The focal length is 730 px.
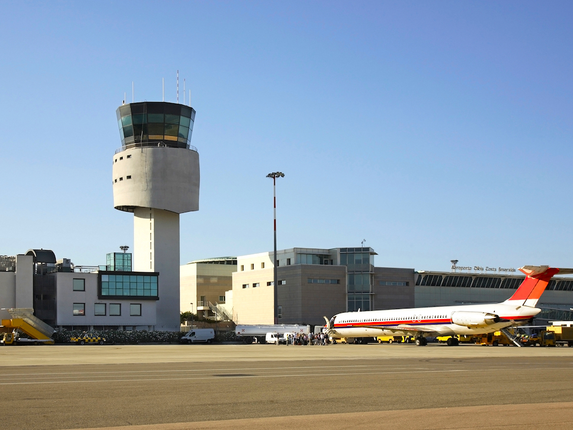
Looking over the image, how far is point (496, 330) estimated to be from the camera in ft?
197

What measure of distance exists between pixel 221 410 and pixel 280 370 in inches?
529

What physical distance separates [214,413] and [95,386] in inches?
275

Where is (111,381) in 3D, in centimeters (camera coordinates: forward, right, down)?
(2235, -537, 509)

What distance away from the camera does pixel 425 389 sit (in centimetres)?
1935

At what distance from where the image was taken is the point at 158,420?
13.6 metres

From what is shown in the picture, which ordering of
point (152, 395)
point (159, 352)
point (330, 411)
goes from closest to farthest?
1. point (330, 411)
2. point (152, 395)
3. point (159, 352)

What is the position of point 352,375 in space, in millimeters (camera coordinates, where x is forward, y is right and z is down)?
(25335, 2280, 5550)

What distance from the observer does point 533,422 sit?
13099 mm

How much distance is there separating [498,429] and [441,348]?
45.1 meters

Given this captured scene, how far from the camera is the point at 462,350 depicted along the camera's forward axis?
51695 mm

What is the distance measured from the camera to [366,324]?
77.3 metres

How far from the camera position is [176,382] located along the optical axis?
71.8ft

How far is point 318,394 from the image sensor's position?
59.7 feet

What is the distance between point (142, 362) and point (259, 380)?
13.2 metres

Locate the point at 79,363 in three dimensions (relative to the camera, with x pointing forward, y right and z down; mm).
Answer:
(33489, -9516, 6846)

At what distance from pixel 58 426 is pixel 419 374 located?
605 inches

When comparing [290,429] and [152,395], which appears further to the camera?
[152,395]

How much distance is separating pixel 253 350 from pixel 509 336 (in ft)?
80.4

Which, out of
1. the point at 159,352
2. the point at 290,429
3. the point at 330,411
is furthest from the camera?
the point at 159,352

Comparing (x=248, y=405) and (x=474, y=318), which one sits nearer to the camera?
(x=248, y=405)

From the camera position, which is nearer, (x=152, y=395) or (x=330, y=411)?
(x=330, y=411)

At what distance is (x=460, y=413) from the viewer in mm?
14412
